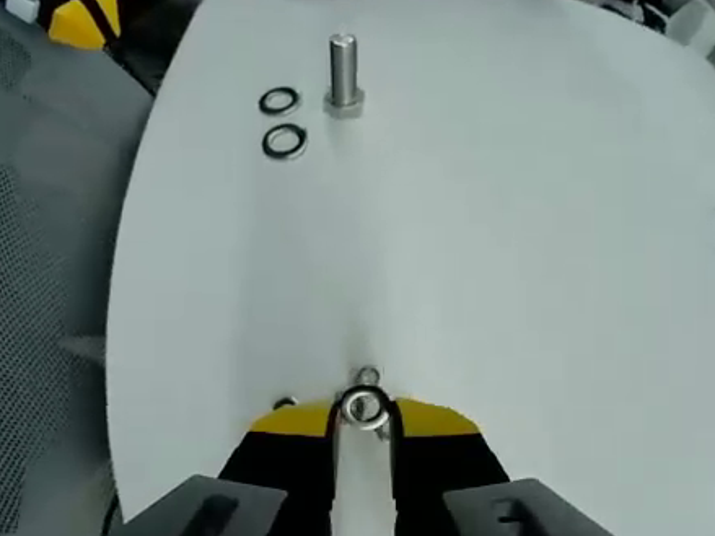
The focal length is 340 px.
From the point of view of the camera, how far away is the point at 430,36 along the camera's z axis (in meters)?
0.307

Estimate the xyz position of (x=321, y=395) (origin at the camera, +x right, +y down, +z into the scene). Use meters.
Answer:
(-0.020, 0.073, 0.189)

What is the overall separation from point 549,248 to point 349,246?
14.5 cm

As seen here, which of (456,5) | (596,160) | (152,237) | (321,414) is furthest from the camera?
(456,5)

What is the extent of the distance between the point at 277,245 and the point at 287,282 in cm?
2.7

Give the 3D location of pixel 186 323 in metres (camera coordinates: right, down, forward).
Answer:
(-0.109, 0.037, 0.200)

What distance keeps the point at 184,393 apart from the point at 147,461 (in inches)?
2.33

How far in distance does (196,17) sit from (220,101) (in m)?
0.218

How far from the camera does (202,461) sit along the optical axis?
0.560 feet

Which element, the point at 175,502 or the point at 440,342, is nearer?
the point at 175,502

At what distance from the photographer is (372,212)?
0.229 meters

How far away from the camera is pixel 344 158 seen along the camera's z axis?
24.4cm

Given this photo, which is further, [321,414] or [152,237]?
[152,237]

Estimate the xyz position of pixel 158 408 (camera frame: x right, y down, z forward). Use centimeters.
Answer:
(-12.5, 9.1, 18.0)

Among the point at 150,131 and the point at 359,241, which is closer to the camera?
the point at 359,241

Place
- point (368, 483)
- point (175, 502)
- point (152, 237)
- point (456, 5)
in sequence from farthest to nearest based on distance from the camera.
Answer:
1. point (456, 5)
2. point (152, 237)
3. point (368, 483)
4. point (175, 502)

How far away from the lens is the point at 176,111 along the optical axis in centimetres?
26.4

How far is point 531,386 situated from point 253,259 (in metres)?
0.197

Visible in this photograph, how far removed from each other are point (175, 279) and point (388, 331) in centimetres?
14.4

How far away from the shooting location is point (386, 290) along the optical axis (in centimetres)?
21.1

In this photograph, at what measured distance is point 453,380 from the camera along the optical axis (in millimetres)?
192

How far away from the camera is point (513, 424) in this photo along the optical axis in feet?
0.599

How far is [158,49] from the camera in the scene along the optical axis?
0.661 meters
